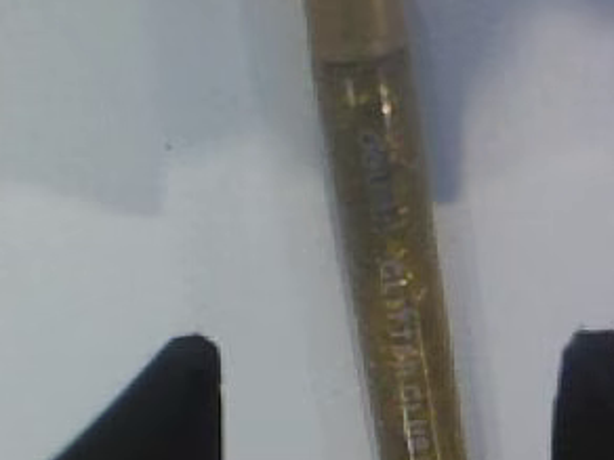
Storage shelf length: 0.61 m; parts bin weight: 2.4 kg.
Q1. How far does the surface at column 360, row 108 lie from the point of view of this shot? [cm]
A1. 14.3 cm

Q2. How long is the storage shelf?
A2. The storage shelf is 0.61 m long.

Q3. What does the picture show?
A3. A slim, gold, glittery tube with lettering on it lies on a white surface, with two dark gripper tips at the edges.

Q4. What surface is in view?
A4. A plain white surface with shadows

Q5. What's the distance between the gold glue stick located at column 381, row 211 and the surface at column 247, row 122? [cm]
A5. 2.4 cm

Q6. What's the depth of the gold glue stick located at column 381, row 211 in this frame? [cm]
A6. 15.0 cm

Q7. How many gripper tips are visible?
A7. Two

